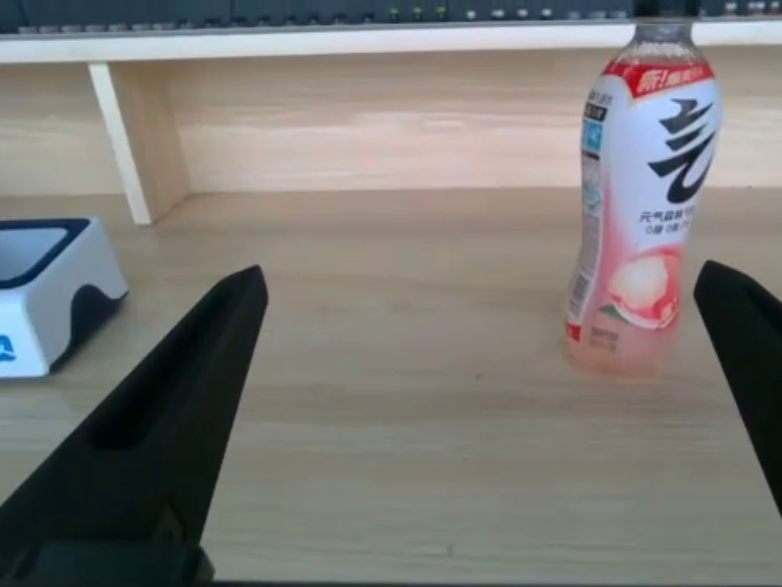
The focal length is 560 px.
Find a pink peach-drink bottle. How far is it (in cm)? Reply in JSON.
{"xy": [638, 194], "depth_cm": 27.6}
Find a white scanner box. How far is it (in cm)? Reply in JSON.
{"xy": [2, 297], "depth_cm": 32.0}
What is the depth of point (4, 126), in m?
0.626
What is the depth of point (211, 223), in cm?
57.7
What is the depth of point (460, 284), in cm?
45.0
